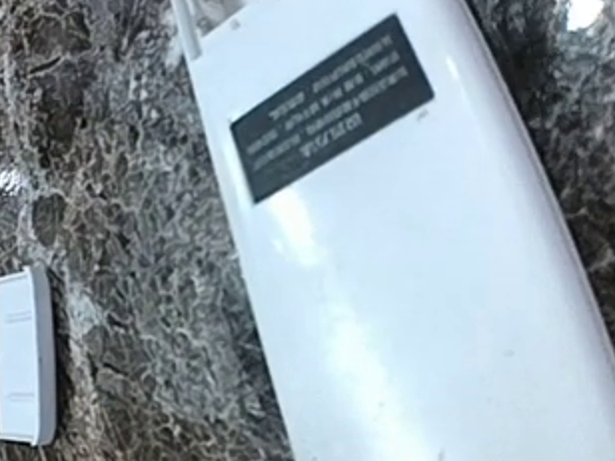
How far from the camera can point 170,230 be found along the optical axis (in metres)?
0.15

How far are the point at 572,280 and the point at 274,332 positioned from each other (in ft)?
0.16

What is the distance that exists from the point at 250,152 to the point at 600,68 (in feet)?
0.20

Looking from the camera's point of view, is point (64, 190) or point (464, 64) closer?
point (464, 64)

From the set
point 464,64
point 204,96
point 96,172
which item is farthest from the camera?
point 96,172

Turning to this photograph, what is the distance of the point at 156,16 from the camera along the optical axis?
16.8cm

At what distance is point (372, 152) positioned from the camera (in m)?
0.11

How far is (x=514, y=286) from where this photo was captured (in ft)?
0.30

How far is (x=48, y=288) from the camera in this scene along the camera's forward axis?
18.1cm

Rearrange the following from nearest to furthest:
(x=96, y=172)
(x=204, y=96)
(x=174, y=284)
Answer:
(x=204, y=96)
(x=174, y=284)
(x=96, y=172)

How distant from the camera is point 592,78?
0.342ft

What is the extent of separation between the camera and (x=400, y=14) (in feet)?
0.35

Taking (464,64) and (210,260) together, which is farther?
(210,260)

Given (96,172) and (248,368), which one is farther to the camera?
(96,172)

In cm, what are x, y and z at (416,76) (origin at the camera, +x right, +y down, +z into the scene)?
(1.7, -2.4, 10.3)

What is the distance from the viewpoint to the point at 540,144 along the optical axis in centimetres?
10.8

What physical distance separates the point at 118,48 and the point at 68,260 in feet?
0.19

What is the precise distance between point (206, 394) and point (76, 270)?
0.184 ft

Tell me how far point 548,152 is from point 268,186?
47 millimetres

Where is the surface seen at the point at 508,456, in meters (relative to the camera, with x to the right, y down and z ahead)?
(0.028, 0.031, 0.088)

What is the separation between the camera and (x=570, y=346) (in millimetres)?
85

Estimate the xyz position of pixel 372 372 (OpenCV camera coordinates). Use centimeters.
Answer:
(1.0, 2.1, 10.1)
